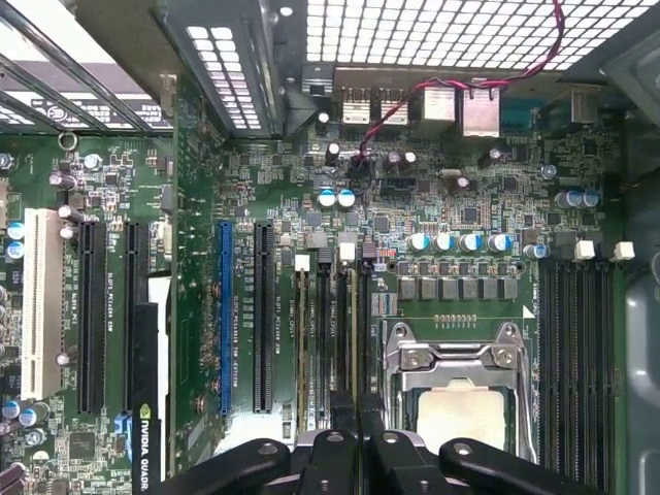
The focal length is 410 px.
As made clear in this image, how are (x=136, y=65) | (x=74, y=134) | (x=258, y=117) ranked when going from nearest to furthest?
(x=136, y=65)
(x=258, y=117)
(x=74, y=134)

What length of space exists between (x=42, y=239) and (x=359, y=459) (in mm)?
165

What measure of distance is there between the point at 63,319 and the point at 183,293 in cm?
10.0

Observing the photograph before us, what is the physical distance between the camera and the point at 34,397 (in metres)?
0.179

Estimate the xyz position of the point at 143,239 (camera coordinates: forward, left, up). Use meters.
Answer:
(0.195, 0.088, 0.007)

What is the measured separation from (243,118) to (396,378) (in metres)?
0.141

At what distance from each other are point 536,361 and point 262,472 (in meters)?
0.164

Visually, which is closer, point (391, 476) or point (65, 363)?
point (391, 476)

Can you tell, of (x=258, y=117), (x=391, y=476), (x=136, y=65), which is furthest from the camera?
(x=258, y=117)

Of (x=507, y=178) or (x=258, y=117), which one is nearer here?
(x=258, y=117)

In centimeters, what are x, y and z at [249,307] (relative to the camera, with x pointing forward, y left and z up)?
(20.0, 3.9, -2.7)

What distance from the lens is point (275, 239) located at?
202 millimetres

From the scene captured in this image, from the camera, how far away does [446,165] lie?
20.8cm

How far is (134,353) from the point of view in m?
0.130

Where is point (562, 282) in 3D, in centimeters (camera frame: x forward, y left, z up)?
(20.6, -11.9, -1.4)

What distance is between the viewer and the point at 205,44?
0.115 meters

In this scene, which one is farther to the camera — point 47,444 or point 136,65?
point 47,444

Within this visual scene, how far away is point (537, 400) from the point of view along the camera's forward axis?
207 mm

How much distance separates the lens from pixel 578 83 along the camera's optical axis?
0.182 meters

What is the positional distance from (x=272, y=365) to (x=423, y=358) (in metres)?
0.073

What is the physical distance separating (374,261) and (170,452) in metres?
0.112

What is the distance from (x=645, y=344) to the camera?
206 millimetres

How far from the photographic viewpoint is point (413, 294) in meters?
0.199
